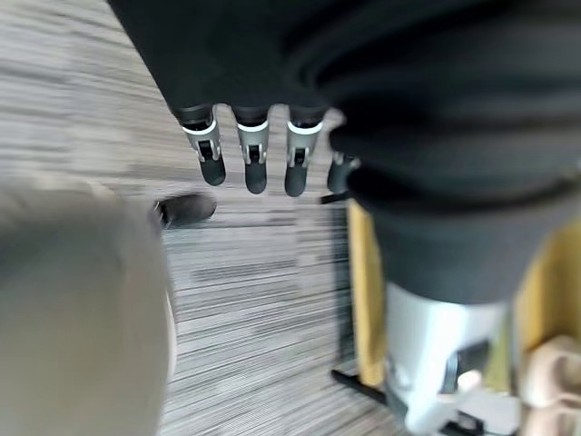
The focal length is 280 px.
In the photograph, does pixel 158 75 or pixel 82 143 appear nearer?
pixel 158 75

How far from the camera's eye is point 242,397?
0.68m

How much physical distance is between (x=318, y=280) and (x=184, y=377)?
1.361 ft

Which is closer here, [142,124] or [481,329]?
[481,329]

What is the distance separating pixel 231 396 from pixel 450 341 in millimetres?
706

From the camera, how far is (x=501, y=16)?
39 mm

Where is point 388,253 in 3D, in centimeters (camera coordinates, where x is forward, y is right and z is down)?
(7.3, 2.4, 0.5)

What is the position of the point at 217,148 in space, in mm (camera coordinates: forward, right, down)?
(150, -42, -47)

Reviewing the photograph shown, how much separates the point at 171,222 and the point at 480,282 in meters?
0.55

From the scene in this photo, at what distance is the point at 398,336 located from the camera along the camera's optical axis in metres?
0.10

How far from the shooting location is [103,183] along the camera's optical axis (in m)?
0.53

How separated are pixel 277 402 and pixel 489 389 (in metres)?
0.49

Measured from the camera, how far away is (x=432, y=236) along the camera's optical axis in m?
0.06

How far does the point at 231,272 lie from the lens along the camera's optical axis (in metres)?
0.67

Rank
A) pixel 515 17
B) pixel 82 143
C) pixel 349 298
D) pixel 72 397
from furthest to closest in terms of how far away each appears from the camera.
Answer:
pixel 349 298 > pixel 82 143 > pixel 72 397 > pixel 515 17

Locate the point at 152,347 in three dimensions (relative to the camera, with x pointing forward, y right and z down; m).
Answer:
(0.213, -0.109, 0.085)

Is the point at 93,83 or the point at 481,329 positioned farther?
the point at 93,83

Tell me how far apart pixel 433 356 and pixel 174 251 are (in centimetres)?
58.8

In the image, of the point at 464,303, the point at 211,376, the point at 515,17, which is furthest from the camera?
the point at 211,376

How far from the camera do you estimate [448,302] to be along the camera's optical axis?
7.2 centimetres

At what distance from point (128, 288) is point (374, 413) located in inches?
39.99

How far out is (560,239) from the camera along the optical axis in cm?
58.3

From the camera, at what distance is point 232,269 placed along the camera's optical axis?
2.206ft
